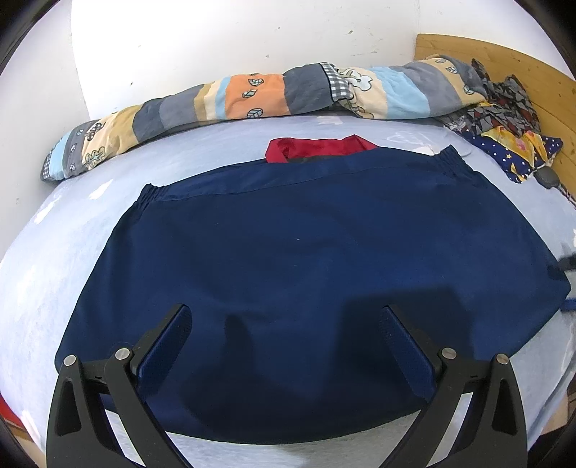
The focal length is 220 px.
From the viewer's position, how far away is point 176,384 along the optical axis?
0.370 feet

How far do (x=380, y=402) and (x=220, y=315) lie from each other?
0.394 ft

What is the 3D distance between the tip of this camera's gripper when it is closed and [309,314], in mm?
22

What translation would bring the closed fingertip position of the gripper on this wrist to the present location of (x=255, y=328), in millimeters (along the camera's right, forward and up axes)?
(-20, 7, -22)

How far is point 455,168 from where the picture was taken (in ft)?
0.87

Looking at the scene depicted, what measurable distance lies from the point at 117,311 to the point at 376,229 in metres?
0.24

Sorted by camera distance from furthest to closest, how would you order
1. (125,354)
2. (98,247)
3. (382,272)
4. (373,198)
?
(98,247)
(373,198)
(382,272)
(125,354)

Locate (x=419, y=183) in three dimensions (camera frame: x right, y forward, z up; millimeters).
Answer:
(160, 227, 71)

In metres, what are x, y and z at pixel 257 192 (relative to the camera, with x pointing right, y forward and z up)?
(-0.033, 0.242, 0.055)

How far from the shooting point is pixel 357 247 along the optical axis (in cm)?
16.8

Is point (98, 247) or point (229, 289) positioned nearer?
point (229, 289)

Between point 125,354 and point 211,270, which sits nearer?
point 125,354

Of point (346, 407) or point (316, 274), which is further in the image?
point (316, 274)

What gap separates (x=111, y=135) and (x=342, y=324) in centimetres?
84.0

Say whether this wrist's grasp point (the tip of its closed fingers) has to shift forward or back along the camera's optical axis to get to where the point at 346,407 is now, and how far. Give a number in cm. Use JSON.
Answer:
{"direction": "back", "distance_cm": 3.2}

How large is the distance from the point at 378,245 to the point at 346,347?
0.275 ft

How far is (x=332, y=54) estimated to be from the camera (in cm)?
81.6

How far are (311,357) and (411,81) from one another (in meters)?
0.75

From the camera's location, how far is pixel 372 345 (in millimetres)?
121

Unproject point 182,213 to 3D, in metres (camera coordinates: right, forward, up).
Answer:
(-0.115, 0.224, 0.031)

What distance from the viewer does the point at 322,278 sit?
0.16m

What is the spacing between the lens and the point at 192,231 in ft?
0.67

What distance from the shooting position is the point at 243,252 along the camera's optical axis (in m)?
0.18

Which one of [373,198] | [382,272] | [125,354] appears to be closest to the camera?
[125,354]

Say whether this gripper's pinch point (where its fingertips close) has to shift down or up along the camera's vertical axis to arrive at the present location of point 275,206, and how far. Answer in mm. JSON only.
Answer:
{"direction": "up", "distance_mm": 69}

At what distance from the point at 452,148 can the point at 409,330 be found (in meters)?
0.35

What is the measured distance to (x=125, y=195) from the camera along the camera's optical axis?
334mm
